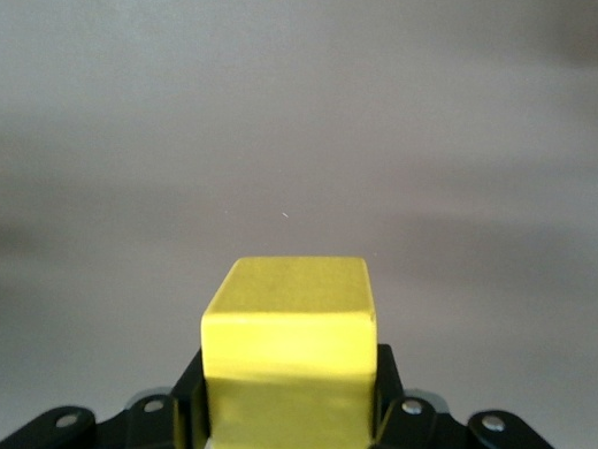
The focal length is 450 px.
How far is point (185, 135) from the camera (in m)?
0.439
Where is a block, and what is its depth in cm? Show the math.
Location: (288, 360)
Endpoints: (202, 359), (376, 359)
Span in the image = 376 - 202 = 174 px
Physical span ~ 5.0 cm
Depth = focal length * physical span / span in the image = 450 * 5.0 / 174 = 12.9 cm
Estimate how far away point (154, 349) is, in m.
0.512
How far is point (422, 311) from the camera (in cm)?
47.7
